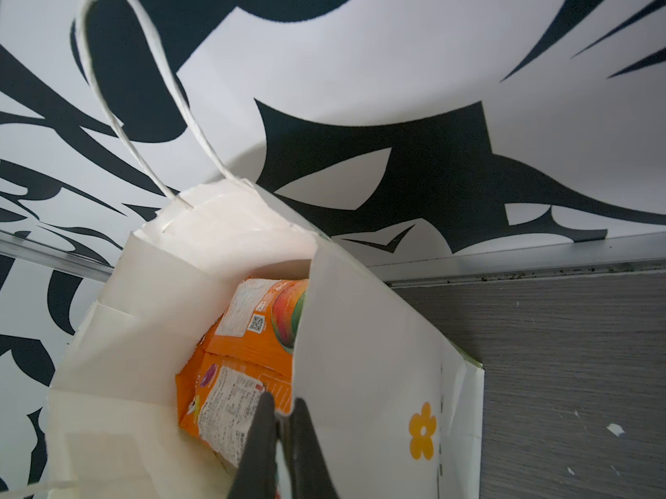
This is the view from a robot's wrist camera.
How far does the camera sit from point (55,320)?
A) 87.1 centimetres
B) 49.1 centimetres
B)
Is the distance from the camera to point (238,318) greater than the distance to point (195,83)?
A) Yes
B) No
A)
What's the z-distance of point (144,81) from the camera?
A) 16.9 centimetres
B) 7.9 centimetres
A)
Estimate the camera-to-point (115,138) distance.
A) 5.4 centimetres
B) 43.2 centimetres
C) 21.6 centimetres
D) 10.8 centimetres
C)
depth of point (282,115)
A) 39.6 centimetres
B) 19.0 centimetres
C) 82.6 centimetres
B)
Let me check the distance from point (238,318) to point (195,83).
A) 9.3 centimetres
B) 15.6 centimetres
B)
